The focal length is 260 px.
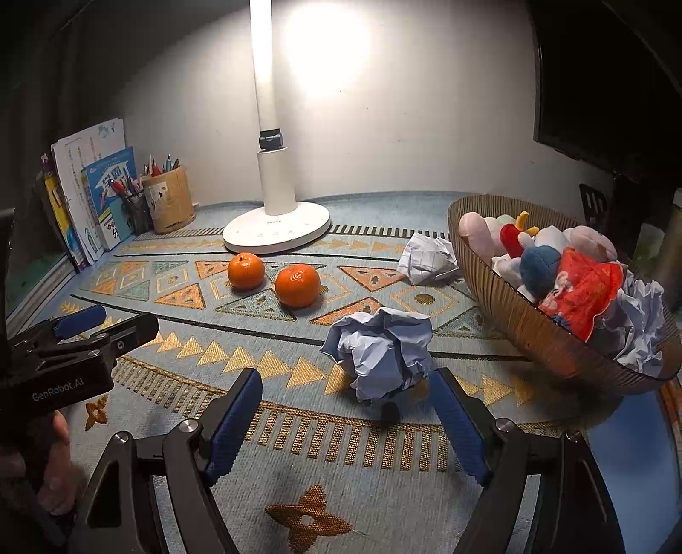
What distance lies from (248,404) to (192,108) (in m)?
0.546

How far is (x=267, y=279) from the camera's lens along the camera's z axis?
27.4cm

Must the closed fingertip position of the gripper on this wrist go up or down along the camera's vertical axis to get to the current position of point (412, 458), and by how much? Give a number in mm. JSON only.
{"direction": "down", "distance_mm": 53}

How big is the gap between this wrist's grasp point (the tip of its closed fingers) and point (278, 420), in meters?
0.061

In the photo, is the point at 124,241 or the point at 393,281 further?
the point at 124,241

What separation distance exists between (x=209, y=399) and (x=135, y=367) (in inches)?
3.78

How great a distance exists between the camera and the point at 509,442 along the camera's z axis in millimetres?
60

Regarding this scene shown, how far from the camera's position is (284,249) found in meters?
0.309

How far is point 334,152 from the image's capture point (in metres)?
0.374

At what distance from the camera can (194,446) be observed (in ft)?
0.202

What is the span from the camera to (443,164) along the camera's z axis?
0.350 metres

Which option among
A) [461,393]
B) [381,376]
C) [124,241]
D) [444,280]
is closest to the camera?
[461,393]

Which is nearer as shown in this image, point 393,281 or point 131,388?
point 131,388

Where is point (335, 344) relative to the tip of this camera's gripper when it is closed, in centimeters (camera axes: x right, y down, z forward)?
(-0.6, -1.2, 2.4)

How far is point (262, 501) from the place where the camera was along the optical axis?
0.109 meters

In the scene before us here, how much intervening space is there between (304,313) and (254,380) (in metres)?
0.128

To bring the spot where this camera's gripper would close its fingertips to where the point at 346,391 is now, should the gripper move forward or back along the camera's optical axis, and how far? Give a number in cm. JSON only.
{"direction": "forward", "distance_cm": 3.7}

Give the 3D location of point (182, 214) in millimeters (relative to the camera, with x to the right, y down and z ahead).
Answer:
(-316, -172, 422)

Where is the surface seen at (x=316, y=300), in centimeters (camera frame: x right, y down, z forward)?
(-2.5, -0.1, 24.2)

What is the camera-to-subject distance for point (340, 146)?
1.203ft

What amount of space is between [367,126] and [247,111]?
0.696ft

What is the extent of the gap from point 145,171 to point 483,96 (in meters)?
0.671

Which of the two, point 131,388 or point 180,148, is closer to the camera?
point 131,388

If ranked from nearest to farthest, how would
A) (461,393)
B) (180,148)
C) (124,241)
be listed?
(461,393) → (180,148) → (124,241)

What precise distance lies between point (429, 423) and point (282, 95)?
47.2 centimetres

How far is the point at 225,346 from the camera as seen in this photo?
0.200 m

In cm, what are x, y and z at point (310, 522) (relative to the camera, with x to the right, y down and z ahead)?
(-1.8, 11.5, 10.0)
